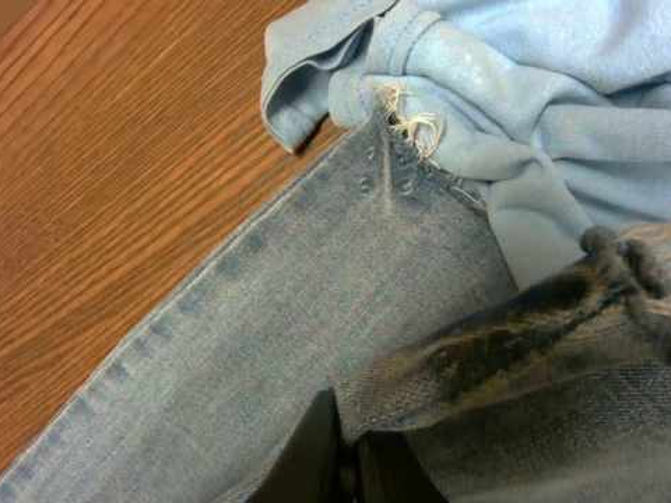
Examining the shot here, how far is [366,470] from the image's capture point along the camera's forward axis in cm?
6.2

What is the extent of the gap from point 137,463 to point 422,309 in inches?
5.74

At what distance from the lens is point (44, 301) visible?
23.1 centimetres

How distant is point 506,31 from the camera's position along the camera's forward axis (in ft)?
0.498

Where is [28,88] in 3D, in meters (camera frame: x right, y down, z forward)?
(-0.167, -0.089, 0.248)

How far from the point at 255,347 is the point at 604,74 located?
0.161m

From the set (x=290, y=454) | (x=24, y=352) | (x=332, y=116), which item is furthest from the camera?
(x=24, y=352)

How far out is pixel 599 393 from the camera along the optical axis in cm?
14.8

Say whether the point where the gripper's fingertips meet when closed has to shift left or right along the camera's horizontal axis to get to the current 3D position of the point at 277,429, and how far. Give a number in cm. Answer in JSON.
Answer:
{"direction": "left", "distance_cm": 2.6}

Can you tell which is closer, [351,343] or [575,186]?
[575,186]

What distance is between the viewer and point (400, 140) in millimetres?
172

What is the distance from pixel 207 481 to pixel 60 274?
12.5cm

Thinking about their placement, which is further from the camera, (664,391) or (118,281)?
(118,281)

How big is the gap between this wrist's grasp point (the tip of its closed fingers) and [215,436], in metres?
0.121

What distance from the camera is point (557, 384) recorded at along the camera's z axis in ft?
0.495

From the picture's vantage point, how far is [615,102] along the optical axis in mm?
149

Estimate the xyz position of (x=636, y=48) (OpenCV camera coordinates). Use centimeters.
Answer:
(9.3, -6.2, 13.5)

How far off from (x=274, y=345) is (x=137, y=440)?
0.263 feet

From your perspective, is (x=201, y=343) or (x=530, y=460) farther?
(x=201, y=343)

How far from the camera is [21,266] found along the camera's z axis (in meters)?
0.237

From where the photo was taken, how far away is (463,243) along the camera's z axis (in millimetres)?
168

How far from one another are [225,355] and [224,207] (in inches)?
2.56

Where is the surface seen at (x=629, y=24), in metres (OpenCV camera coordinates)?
(0.092, -0.071, 0.138)

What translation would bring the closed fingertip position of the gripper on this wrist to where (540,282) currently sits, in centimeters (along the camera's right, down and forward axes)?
(6.8, -2.4, 5.7)

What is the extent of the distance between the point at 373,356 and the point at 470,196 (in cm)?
7.1

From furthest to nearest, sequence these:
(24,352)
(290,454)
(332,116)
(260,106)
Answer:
(24,352) > (260,106) > (332,116) > (290,454)

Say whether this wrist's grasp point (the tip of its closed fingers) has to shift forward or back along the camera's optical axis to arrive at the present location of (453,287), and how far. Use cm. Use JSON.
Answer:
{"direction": "forward", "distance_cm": 7.4}
